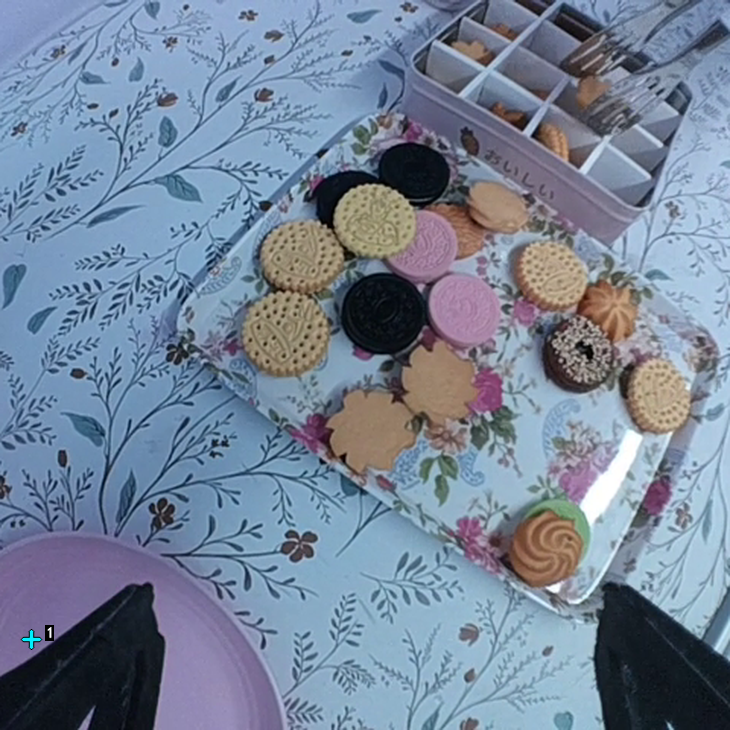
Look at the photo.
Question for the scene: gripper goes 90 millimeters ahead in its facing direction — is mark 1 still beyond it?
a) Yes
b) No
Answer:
b
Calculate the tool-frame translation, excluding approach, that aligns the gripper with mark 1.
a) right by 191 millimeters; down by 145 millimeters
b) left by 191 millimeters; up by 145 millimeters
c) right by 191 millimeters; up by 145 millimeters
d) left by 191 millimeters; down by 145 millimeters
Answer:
d
